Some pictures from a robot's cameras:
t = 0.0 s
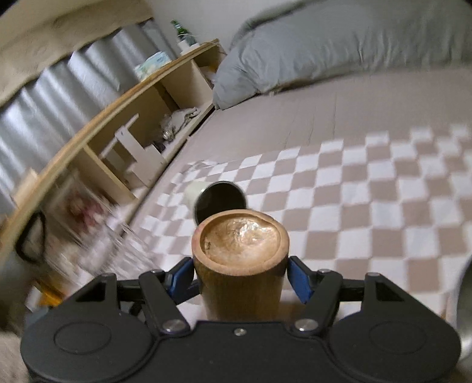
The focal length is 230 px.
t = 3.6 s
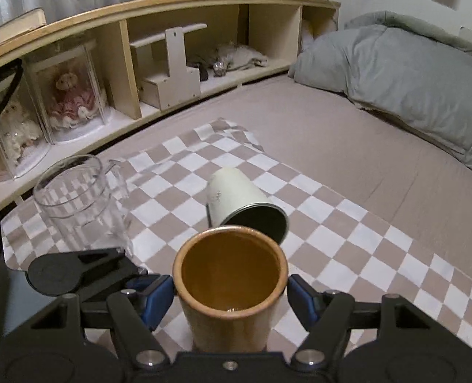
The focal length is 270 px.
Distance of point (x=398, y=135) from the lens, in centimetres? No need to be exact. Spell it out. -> seventy-one centimetres
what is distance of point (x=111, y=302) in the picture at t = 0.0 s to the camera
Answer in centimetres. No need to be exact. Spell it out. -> six centimetres
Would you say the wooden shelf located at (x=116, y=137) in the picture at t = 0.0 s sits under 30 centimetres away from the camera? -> no
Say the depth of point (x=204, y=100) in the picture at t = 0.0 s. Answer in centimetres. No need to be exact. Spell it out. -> one hundred twelve centimetres
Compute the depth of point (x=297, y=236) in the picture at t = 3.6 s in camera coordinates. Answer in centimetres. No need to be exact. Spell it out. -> thirty-four centimetres
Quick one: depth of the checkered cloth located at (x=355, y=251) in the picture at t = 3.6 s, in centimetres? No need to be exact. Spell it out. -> thirty-two centimetres
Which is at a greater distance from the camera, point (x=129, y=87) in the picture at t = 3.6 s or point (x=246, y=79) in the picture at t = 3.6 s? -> point (x=246, y=79) in the picture at t = 3.6 s
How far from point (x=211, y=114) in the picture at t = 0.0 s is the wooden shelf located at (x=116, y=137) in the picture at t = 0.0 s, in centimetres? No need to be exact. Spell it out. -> fifty-two centimetres
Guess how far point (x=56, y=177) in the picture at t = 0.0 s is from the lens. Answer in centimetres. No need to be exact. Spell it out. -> fifty-two centimetres
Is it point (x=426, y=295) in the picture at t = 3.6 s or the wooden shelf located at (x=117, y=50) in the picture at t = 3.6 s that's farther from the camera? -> the wooden shelf located at (x=117, y=50) in the picture at t = 3.6 s
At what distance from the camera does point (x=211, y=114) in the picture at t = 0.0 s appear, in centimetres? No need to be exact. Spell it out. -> one hundred three centimetres
